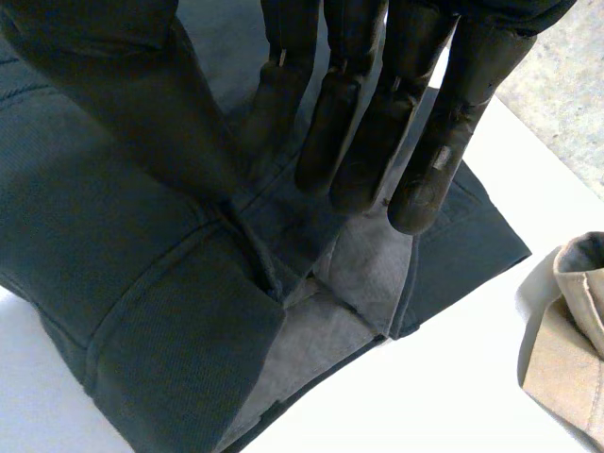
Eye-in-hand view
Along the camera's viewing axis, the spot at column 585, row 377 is 8 in out.
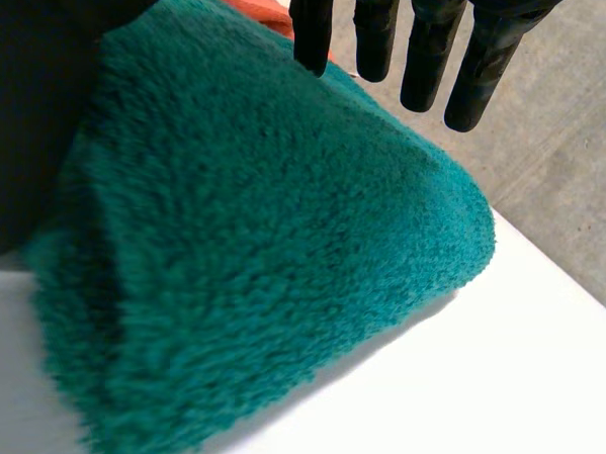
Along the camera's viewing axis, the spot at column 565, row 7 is 23 in out.
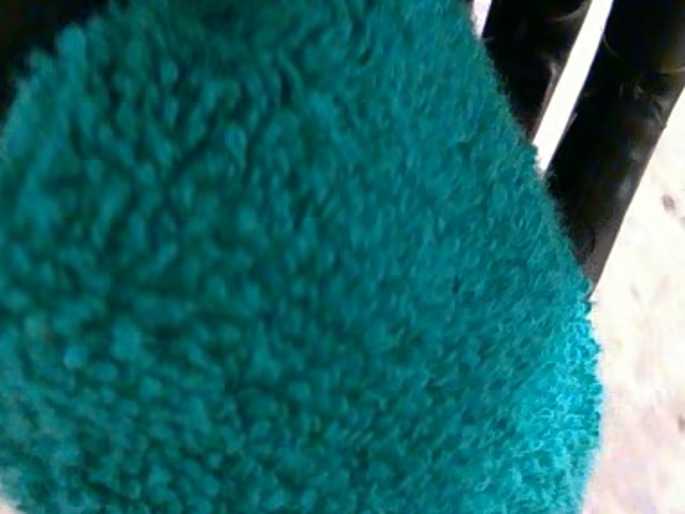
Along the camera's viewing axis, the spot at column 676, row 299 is 23 in out.
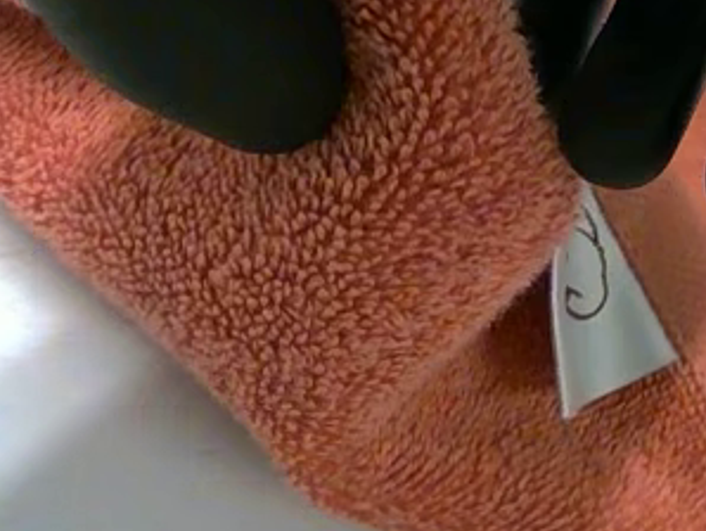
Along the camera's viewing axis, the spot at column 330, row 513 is 6 in out.
